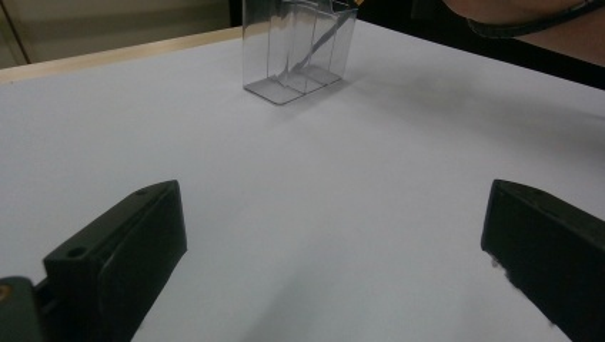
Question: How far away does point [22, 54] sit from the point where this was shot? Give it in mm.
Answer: ~1147 mm

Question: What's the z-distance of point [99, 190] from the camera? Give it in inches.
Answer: ~8.1 in

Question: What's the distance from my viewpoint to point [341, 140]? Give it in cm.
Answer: ~29.1 cm

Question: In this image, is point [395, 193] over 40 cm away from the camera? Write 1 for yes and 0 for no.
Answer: 0

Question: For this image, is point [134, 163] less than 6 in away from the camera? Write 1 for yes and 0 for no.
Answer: 0

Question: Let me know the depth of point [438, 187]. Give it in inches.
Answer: ~10.0 in

